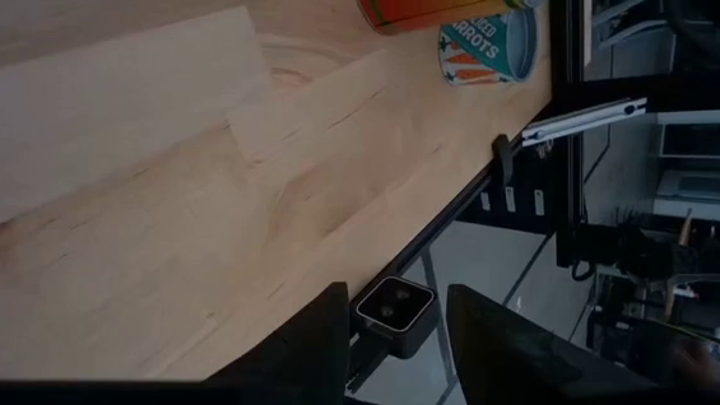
how far till the fingertips are even with the can near (488, 45)
Answer in a sentence. Only counting the approach direction, the can near (488, 45) is forward of the fingertip plane by 24.2 centimetres.
In the wrist-mounted camera's picture, how far above or below the tool's aim does the can near (488, 45) appear? Answer in a sentence. In the end effector frame, the vertical misalignment between the approach axis and the can near (488, 45) is 8.3 centimetres up.
Which way should I jog the tool to line it up with the can near (488, 45), left or right? Answer in a sentence. Compared with the jaws, the can near (488, 45) is off to the right.
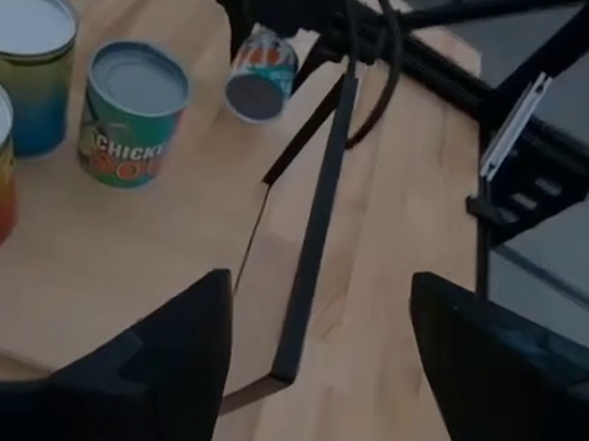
how far till the fingertips are even with the teal can near (138, 79)
Answer in a sentence. Only counting the approach direction, the teal can near (138, 79) is forward of the fingertip plane by 21.9 centimetres.
In the wrist-mounted camera's picture, how far above or below the tool's aim does the teal can near (138, 79) appear? Answer in a sentence. In the end effector frame, the vertical misalignment between the approach axis and the teal can near (138, 79) is 3.3 centimetres up.
Which way should I jog the tool to line it up with the teal can near (138, 79), left or right? Answer in a sentence. Compared with the jaws, the teal can near (138, 79) is off to the left.
